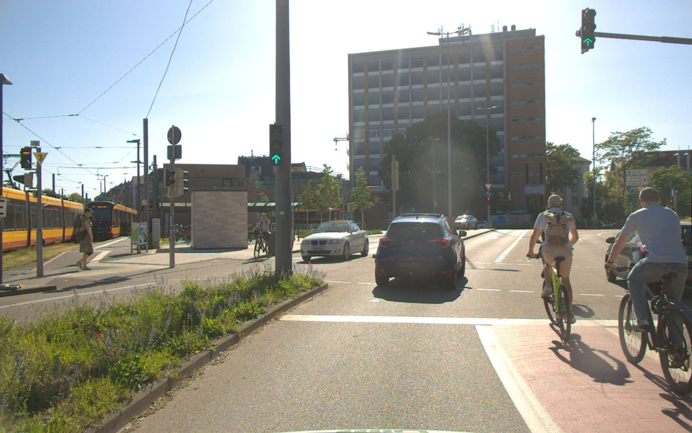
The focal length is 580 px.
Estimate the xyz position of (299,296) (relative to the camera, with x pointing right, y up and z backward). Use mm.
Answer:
(-924, -1413, -10338)

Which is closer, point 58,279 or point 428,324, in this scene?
point 428,324

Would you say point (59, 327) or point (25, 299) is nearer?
point (59, 327)

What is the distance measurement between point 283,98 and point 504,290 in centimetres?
605

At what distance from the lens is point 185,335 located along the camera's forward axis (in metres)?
6.64

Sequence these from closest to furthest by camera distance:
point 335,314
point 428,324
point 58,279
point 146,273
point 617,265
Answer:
point 617,265
point 428,324
point 335,314
point 58,279
point 146,273

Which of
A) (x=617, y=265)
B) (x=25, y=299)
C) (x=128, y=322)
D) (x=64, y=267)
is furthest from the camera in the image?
(x=64, y=267)

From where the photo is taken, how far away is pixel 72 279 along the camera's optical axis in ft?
52.6

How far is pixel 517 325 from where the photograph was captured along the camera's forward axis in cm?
844

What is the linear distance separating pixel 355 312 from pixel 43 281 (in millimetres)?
10018

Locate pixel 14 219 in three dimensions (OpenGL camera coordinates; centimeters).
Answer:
(-744, -14, -1287)

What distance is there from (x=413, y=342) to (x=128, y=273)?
1262 cm

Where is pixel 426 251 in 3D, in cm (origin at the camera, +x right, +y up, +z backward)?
(155, -77, -1210)

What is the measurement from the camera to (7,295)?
499 inches

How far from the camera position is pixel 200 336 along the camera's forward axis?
6.36 meters

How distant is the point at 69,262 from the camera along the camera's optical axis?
21.2 metres

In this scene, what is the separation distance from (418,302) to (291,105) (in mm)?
4694

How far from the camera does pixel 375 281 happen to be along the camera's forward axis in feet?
41.6

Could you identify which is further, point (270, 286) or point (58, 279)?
point (58, 279)

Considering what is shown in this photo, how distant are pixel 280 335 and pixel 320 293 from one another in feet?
13.2

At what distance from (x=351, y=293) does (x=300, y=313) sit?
2.58 metres

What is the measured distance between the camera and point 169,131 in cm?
1995

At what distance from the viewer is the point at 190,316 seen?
24.4 feet
